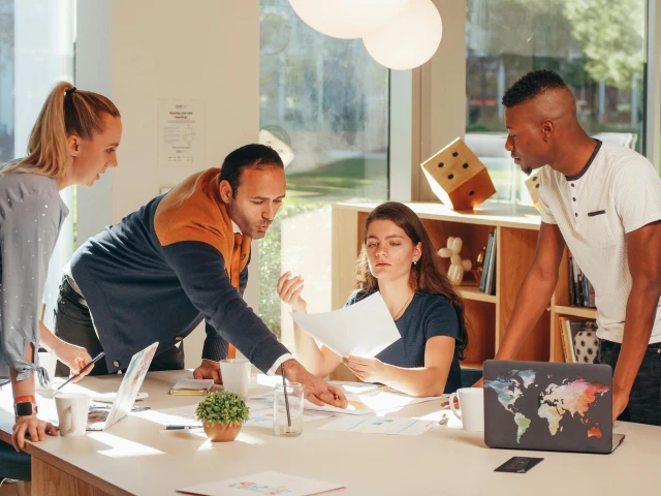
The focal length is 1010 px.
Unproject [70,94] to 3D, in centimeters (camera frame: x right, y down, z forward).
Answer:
(-67, -39, 260)

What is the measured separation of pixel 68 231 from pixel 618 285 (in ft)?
9.74

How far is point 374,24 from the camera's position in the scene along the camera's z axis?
3.90 meters

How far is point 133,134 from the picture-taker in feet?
14.9

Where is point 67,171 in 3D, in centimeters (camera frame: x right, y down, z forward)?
(-66, -19, 254)

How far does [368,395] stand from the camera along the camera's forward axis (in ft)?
9.84

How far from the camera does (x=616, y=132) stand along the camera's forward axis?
18.6 feet

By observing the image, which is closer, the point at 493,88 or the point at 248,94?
the point at 248,94

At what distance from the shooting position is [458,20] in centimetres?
565

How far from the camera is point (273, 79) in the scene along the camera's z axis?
17.8ft

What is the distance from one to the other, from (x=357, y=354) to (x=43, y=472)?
102 centimetres

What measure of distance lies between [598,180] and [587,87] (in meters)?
3.12

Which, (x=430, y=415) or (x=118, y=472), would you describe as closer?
(x=118, y=472)

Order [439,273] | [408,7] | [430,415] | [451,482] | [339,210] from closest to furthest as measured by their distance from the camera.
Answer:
[451,482] < [430,415] < [439,273] < [408,7] < [339,210]

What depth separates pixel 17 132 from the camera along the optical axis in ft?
16.2

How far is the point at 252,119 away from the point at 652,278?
2578 millimetres

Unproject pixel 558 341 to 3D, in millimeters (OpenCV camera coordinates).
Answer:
(1015, 417, 4543)

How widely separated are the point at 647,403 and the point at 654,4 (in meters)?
3.22

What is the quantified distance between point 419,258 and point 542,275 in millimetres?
508

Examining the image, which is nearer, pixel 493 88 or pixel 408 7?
pixel 408 7

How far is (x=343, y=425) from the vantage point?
8.49 feet

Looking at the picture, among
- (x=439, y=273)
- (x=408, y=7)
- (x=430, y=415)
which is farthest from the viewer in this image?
(x=408, y=7)

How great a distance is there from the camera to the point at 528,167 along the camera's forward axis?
9.46ft
